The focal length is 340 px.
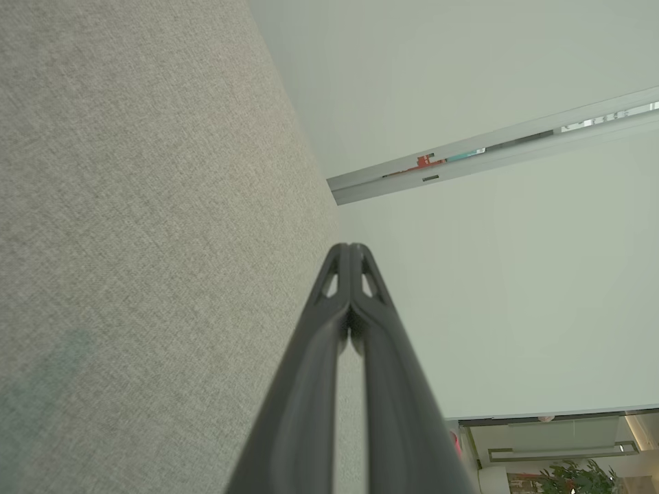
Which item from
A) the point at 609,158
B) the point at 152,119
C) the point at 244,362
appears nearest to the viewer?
the point at 152,119

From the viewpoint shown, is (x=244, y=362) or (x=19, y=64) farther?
(x=244, y=362)

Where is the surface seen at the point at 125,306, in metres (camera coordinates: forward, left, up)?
(0.157, 0.095, -0.028)

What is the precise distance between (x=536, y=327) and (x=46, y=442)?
1082 millimetres

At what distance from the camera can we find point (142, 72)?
0.614 ft

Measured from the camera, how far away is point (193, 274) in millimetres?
194

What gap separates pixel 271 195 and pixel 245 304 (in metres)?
0.103

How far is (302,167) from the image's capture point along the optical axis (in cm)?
36.7

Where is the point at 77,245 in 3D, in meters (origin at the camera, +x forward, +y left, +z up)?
(0.142, 0.107, 0.001)

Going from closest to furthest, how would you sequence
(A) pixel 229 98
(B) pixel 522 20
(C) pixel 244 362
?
(C) pixel 244 362, (A) pixel 229 98, (B) pixel 522 20

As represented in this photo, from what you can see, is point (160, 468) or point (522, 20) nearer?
point (160, 468)

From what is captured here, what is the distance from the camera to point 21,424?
0.118 m

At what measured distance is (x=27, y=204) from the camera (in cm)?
12.8

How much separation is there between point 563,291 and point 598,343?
248 mm

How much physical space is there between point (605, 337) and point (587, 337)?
0.050 m

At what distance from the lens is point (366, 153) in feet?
2.375

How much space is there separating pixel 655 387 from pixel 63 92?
4.997ft

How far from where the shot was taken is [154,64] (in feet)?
0.641

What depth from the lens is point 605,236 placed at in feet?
2.424

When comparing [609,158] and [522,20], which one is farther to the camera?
[609,158]

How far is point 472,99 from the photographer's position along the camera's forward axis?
0.620m

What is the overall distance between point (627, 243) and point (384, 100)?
66.1 cm

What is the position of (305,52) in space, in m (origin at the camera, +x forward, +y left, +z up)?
(0.624, 0.045, 0.376)
